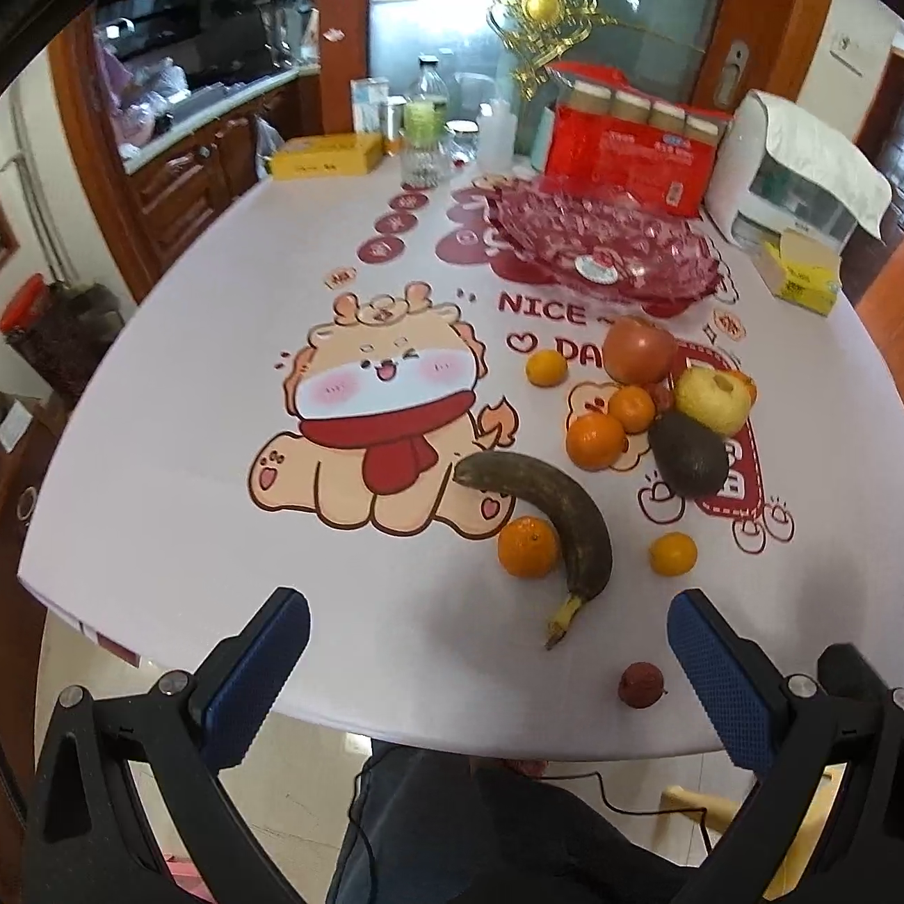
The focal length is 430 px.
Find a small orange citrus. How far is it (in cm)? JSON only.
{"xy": [631, 406], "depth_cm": 33.3}
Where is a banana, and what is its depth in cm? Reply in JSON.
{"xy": [519, 475], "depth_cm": 29.6}
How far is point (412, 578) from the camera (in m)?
0.281
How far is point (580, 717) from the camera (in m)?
0.246
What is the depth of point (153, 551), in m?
0.263
